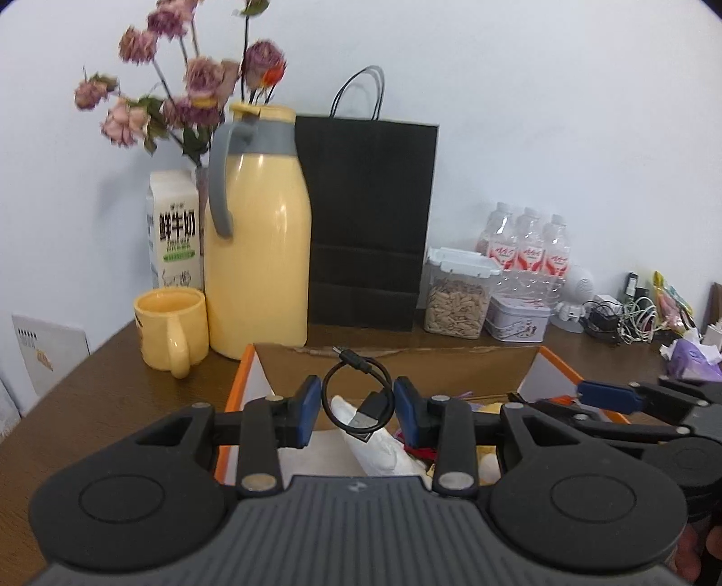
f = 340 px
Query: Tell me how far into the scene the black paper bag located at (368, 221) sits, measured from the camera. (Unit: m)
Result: 0.496 metres.
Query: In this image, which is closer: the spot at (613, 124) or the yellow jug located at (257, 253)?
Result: The yellow jug located at (257, 253).
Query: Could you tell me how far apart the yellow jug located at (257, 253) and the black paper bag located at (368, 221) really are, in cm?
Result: 19.5 centimetres.
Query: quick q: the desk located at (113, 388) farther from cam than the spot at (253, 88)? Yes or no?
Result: No.
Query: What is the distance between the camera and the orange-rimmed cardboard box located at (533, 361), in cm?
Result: 36.3 centimetres.
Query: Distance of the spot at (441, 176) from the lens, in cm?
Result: 57.4 centimetres.
